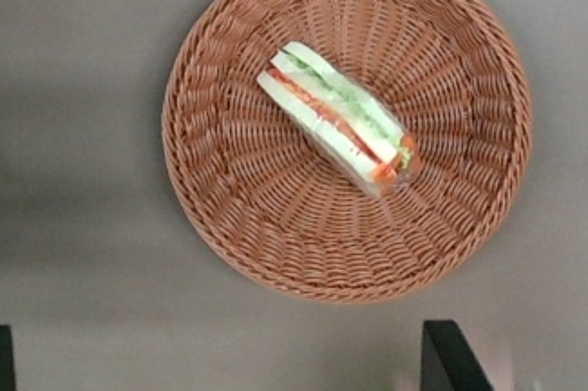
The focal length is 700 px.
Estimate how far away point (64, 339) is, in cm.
65.7
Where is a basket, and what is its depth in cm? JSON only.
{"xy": [384, 13], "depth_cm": 57.9}
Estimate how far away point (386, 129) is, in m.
0.493
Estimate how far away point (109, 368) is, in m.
0.664
